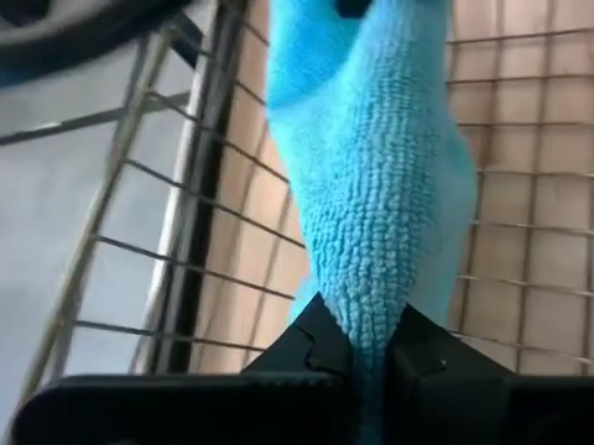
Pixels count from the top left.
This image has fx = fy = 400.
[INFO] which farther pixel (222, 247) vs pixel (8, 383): Pixel (8, 383).
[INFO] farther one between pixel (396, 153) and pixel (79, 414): Pixel (396, 153).
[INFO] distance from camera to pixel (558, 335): 6.5 inches.
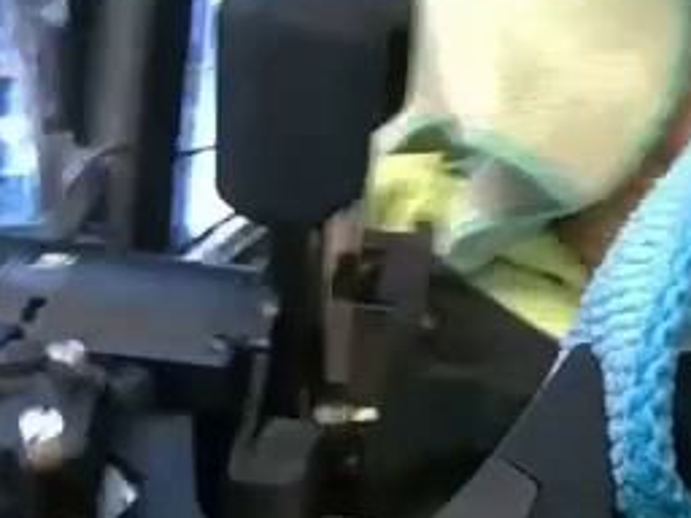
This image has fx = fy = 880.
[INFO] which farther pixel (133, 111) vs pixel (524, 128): Pixel (133, 111).
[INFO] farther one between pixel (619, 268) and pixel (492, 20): Pixel (492, 20).
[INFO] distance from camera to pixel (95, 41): 33.3 inches.
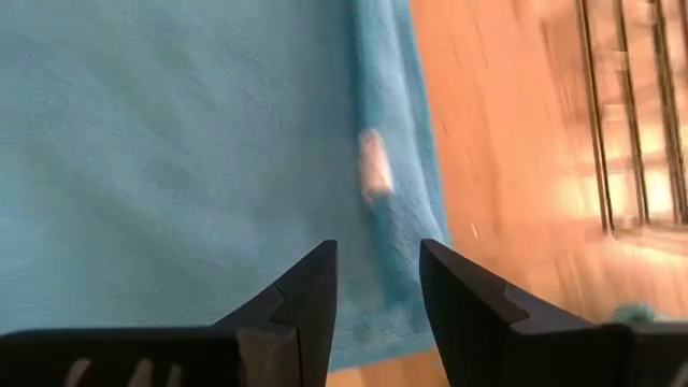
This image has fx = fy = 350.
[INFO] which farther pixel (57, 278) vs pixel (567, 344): Pixel (57, 278).
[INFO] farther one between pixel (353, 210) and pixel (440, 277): Pixel (353, 210).
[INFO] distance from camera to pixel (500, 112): 6.5 inches.
